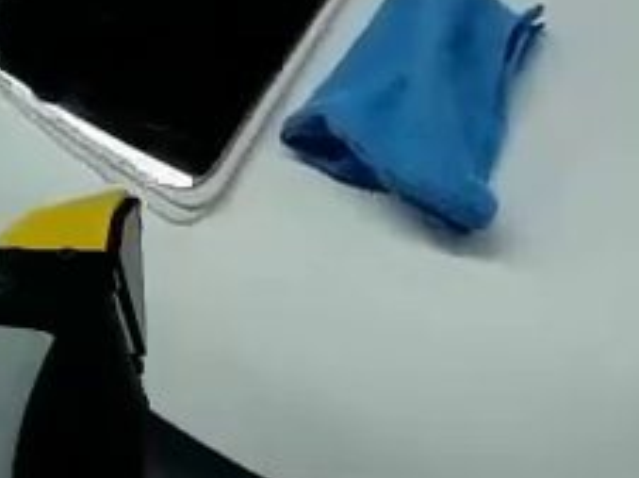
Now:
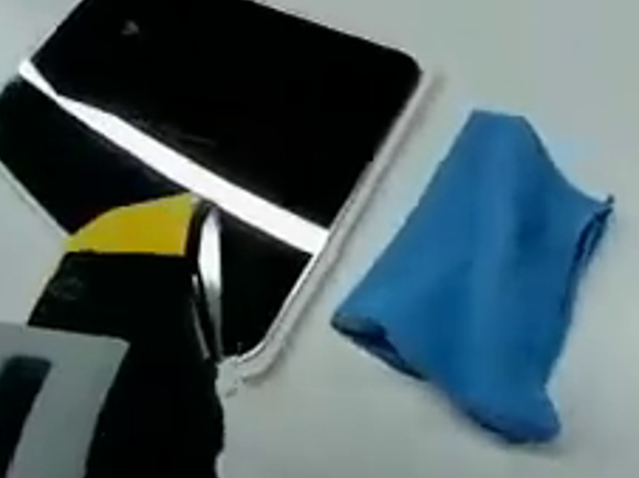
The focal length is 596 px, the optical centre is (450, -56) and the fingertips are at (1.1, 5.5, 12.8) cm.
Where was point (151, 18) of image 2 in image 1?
out of view
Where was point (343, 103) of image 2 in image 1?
out of view
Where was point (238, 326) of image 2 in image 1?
[193, 157]
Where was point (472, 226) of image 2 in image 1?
[409, 41]
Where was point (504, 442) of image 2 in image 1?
[443, 227]
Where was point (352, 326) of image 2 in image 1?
[300, 133]
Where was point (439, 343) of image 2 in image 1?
[378, 131]
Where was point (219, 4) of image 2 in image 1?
out of view
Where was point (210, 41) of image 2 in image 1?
out of view
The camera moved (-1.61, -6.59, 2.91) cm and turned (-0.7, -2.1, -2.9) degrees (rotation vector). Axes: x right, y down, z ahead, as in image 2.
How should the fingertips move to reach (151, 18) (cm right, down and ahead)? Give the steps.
In image 1: out of view, so can't triangulate
Depth ≈ 30.6 cm
Right of the camera ≈ -16.9 cm
Down from the camera ≈ 4.2 cm
Offset = (right, down, depth) − fingertips = (-16.9, 4.2, 30.6) − (1.1, 5.5, 12.8) = (-18.0, -1.3, 17.8) cm
Would closing now pinch that exact spot? no
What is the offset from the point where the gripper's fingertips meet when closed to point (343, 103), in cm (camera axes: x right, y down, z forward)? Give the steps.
In image 1: out of view, so can't triangulate
Depth ≈ 25.2 cm
Right of the camera ≈ -4.7 cm
Down from the camera ≈ 7.0 cm
Offset = (right, down, depth) − fingertips = (-4.7, 7.0, 25.2) − (1.1, 5.5, 12.8) = (-5.8, 1.5, 12.4) cm
Would closing now pinch that exact spot? no
